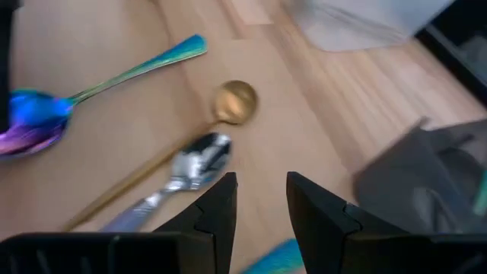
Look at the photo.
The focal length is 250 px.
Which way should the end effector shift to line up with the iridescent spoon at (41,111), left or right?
left
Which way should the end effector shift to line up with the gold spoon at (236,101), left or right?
left
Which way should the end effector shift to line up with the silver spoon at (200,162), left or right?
left
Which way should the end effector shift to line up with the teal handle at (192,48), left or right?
left
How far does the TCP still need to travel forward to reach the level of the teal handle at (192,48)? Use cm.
The teal handle at (192,48) is 17.4 centimetres ahead.
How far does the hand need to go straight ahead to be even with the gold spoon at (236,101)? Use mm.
The gold spoon at (236,101): 121 millimetres.
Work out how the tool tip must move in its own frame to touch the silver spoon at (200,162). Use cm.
It's 4.2 centimetres to the left, 2.6 centimetres down and 7.1 centimetres forward in the gripper's frame.
